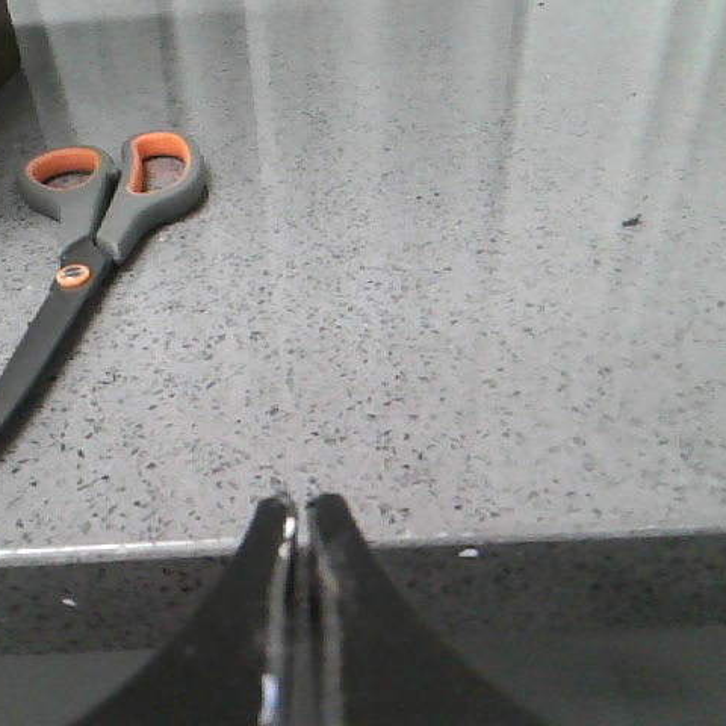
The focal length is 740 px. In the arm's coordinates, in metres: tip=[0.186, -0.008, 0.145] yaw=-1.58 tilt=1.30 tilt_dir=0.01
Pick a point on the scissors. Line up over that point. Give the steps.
Scissors: pixel (105, 212)
Where the gripper would land: (322, 684)
Offset right in the image ≈ -0.075 m
Offset up in the image ≈ 0.186 m
Image right, in the arm's axes = (cos(yaw), sin(yaw)) = (cos(-1.58), sin(-1.58)) = (-0.009, -1.000)
Image up, in the arm's axes = (-sin(yaw), cos(yaw)) = (1.000, -0.009)
Move = offset right × image right + offset up × image up = -0.075 × (-0.009, -1.000) + 0.186 × (1.000, -0.009) = (0.187, 0.073) m
Goal = tip + move = (0.186, -0.008) + (0.187, 0.073) = (0.373, 0.065) m
Length of the move = √(0.187² + 0.073²) = 0.201 m
Lined up before the move (within 0.02 m)? 0.201 ≥ 0.02, so no
